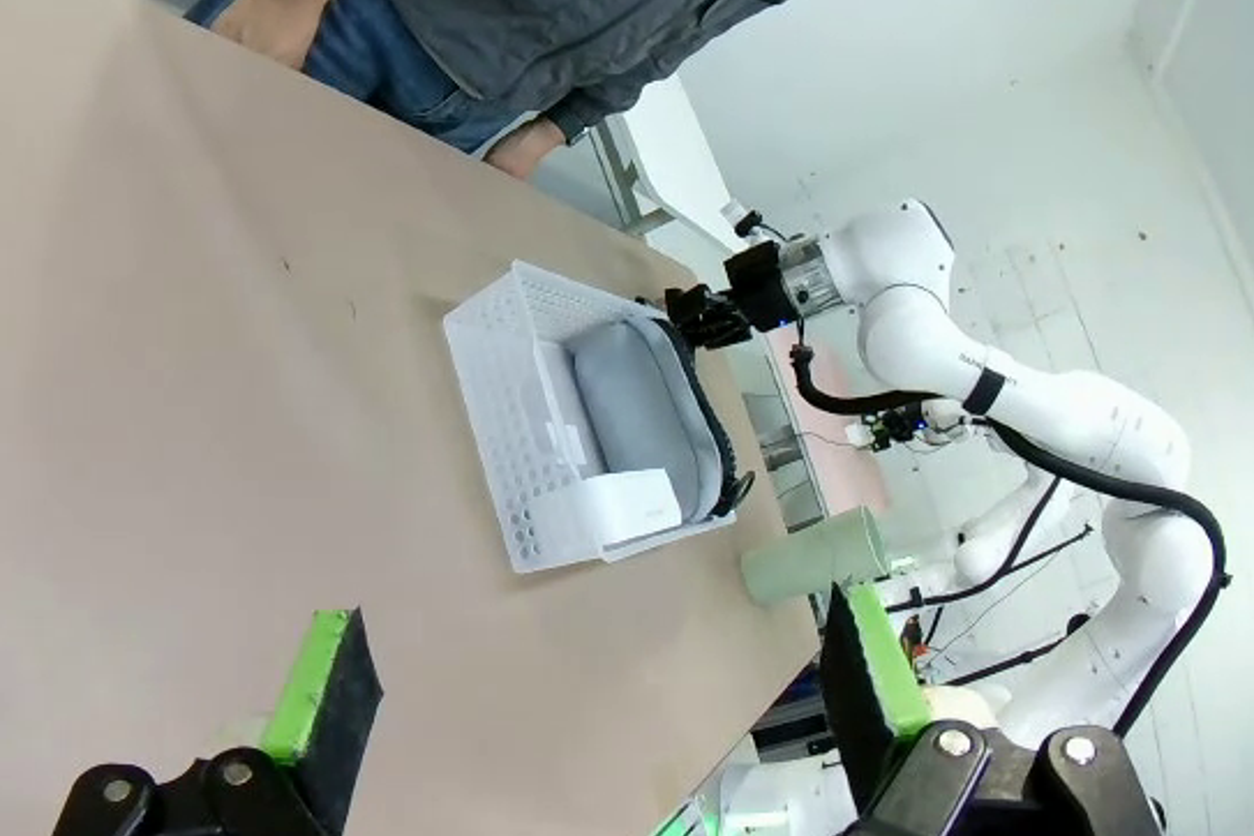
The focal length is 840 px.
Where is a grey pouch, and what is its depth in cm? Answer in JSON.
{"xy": [643, 398], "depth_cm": 71.6}
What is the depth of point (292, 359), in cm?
46.0
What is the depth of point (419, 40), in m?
0.71
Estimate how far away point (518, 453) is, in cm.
56.1
